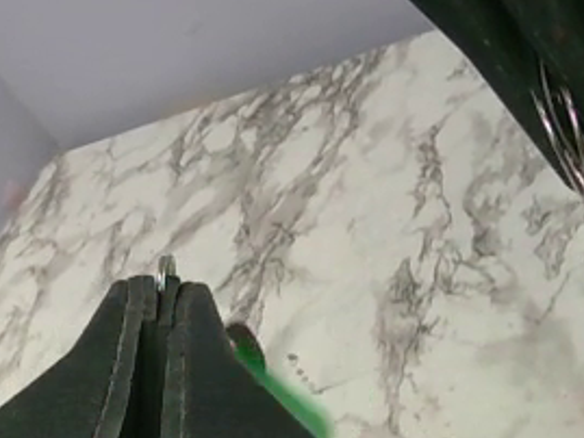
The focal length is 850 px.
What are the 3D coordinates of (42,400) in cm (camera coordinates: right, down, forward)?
(-2.7, 1.9, 9.0)

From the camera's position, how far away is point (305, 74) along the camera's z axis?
842 millimetres

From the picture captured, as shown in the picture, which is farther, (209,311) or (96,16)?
(96,16)

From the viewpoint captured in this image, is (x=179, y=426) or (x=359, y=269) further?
(x=359, y=269)

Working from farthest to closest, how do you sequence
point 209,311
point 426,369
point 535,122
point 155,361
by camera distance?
point 426,369 > point 535,122 > point 209,311 > point 155,361

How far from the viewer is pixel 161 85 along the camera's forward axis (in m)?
0.938

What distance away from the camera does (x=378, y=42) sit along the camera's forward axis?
0.842 metres

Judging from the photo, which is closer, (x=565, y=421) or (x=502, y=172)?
(x=565, y=421)

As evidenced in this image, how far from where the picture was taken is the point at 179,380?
0.097 meters

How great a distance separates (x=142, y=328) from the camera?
0.117 meters

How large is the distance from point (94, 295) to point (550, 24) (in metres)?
0.607

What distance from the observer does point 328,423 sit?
496mm

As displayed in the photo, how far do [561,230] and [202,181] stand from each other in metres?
0.354

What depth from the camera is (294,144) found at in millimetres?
751

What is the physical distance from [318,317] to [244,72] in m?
0.406

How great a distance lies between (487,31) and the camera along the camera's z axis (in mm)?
170

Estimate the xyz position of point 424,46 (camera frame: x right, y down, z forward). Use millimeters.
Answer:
(116, -154, 769)

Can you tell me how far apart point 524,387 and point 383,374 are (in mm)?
84

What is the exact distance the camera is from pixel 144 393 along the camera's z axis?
0.097 meters

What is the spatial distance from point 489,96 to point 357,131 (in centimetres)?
11.2

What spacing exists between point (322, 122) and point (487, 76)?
0.580 meters

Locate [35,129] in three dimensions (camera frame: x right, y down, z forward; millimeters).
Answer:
(-313, -110, 1011)

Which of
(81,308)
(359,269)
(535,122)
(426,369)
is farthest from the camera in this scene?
(81,308)
